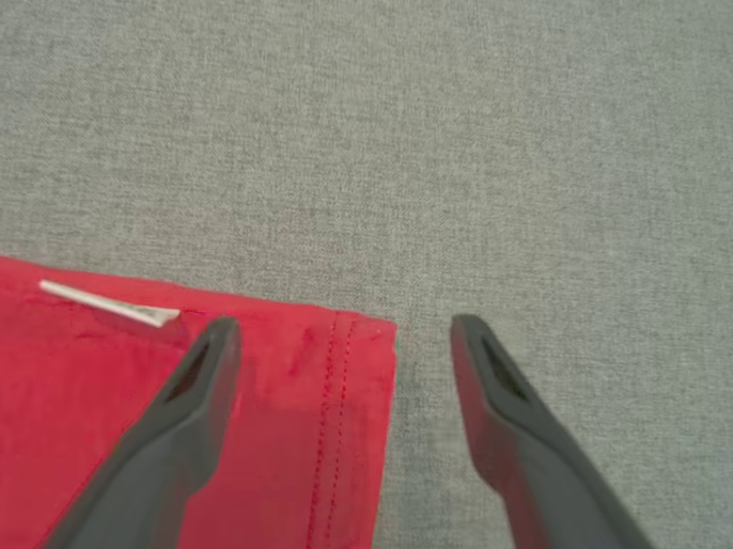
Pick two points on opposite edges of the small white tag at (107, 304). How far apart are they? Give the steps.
Physical size ~ 3.6 cm
Edge pixels: (41, 290), (170, 319)
Apparent size = sqrt((170 - 41)**2 + (319 - 290)**2) = 132 px
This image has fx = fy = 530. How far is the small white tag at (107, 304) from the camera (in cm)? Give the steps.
Depth = focal length * physical size / apparent size = 530 * 3.6 / 132 = 14.5 cm
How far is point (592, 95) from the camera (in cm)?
20.0
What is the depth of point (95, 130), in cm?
16.3
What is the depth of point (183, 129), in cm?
16.8
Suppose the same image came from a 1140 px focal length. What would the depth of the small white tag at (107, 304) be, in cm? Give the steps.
Depth = focal length * physical size / apparent size = 1140 * 3.6 / 132 = 31.1 cm
